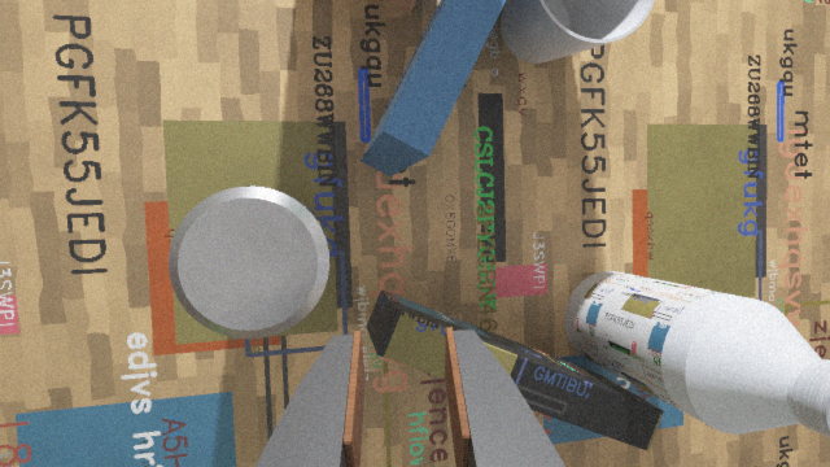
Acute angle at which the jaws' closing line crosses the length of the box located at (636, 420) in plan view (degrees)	25
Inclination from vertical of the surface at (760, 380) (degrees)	33
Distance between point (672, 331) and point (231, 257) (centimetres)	21.2
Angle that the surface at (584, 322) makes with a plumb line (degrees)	0
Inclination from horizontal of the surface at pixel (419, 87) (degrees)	0
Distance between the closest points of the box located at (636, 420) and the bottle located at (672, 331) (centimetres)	0.7
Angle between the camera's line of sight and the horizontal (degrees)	78
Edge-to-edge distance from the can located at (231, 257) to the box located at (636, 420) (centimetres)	4.3
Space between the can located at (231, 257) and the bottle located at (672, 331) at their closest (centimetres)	17.5
